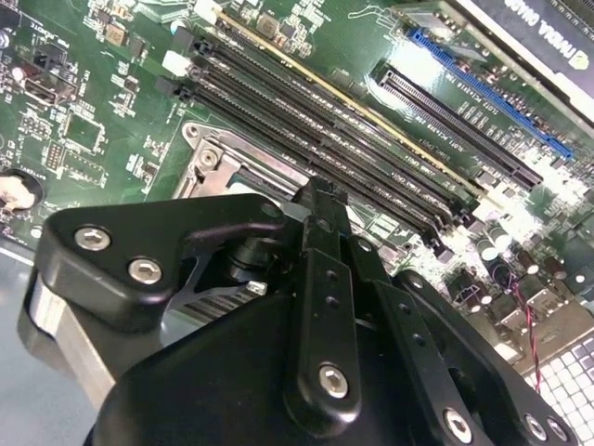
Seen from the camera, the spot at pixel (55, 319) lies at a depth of 2.8 inches.
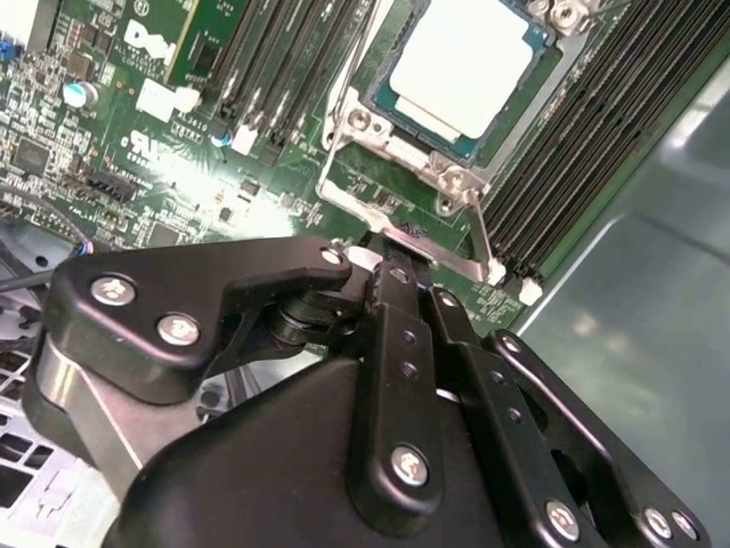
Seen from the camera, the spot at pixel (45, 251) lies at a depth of 8.3 inches.
